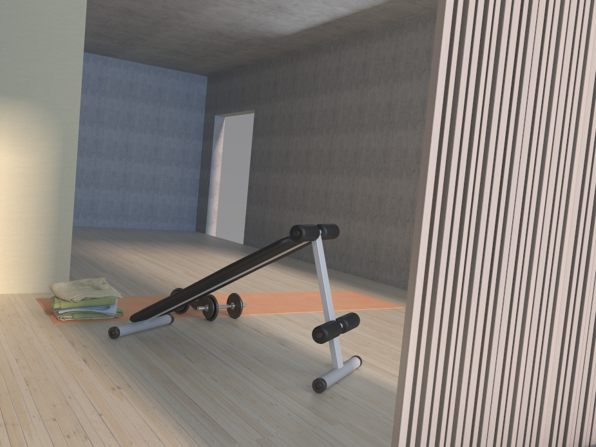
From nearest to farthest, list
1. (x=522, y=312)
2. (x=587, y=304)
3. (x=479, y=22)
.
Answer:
(x=479, y=22)
(x=522, y=312)
(x=587, y=304)

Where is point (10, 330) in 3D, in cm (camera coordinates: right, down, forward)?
(-157, 59, 312)

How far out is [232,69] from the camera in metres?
9.37

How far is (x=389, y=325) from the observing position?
410 centimetres

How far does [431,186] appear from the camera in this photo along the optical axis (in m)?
1.19

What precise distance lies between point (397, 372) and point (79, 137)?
7640 mm

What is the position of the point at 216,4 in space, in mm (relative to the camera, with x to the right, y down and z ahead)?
(-854, -2299, 6032)

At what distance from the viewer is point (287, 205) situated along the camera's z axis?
25.5 feet

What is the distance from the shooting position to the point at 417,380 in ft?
4.05

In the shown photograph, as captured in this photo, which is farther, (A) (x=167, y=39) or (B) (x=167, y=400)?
(A) (x=167, y=39)

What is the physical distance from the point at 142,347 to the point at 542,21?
97.3 inches

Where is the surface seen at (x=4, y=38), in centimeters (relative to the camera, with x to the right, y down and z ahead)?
(-197, -124, 384)

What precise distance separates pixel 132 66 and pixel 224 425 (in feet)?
27.6

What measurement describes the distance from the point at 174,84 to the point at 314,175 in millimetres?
3960

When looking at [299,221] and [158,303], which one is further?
[299,221]

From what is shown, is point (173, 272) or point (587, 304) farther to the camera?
point (173, 272)

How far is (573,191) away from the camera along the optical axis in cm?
147

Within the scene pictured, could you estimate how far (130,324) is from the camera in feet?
10.6

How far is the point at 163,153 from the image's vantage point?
9899 mm

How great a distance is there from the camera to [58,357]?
2.74 m

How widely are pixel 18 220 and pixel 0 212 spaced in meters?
0.13

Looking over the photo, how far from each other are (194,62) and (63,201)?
5504mm

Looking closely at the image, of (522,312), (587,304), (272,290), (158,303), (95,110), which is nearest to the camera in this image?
(522,312)
